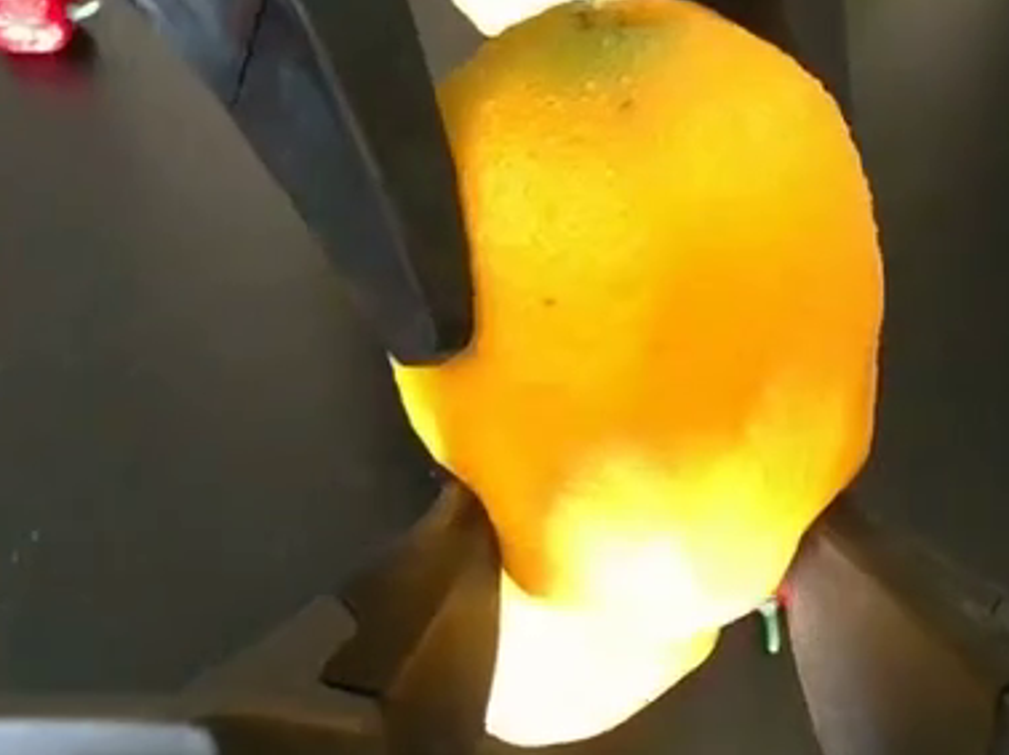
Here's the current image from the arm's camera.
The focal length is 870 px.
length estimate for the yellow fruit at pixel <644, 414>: 7.0 centimetres
